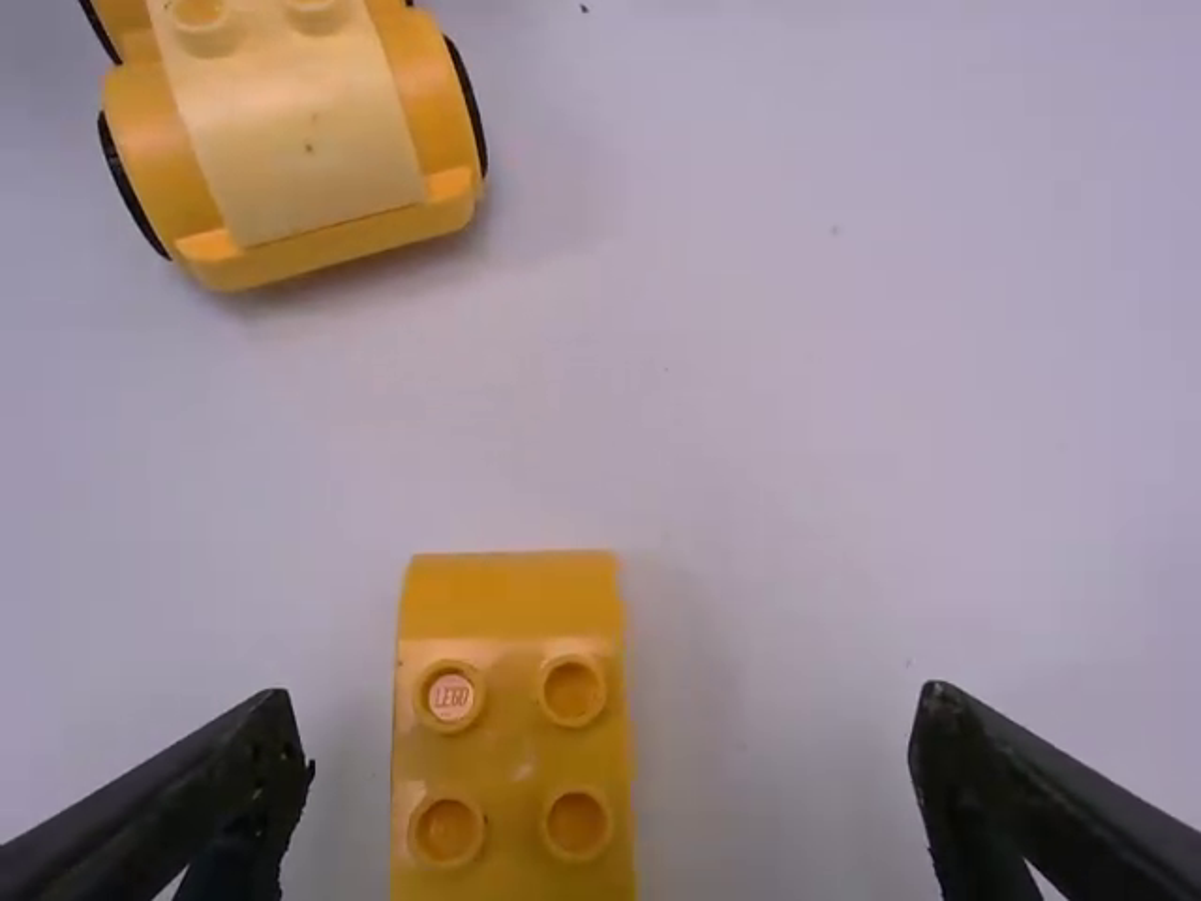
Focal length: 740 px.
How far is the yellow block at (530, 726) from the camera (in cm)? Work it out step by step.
Actual size ≈ 3.1 cm
Edge pixels: (395, 726), (627, 726)
Size in pixels = 627 - 395 = 232 px
Depth = focal length · actual size / size in pixels = 740 · 3.1 / 232 = 9.9 cm
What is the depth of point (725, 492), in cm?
13.6
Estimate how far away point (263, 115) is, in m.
0.111
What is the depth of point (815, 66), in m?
0.177
